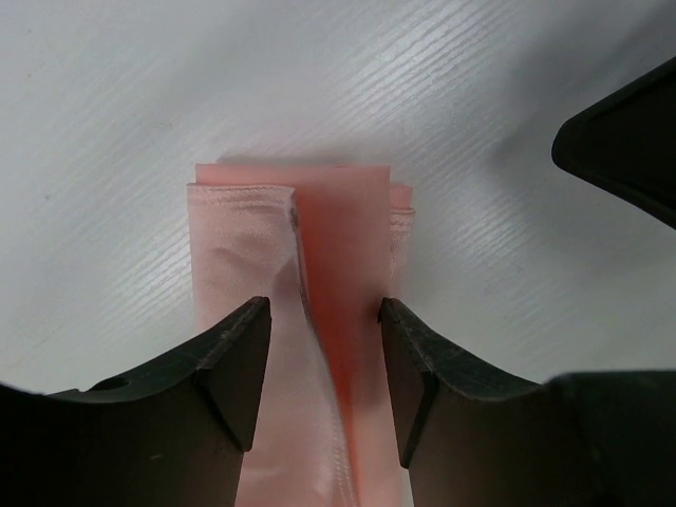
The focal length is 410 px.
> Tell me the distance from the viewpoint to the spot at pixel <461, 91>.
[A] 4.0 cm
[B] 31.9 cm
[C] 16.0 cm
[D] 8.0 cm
C
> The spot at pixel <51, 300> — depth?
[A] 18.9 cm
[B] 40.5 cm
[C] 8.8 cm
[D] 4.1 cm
A
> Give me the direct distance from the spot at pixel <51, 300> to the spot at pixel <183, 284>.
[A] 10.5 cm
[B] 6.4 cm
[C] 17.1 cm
B
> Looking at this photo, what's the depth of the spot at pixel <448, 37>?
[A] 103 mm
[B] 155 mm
B
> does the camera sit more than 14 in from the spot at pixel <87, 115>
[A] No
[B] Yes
A
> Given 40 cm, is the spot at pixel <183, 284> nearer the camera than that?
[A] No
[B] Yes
B
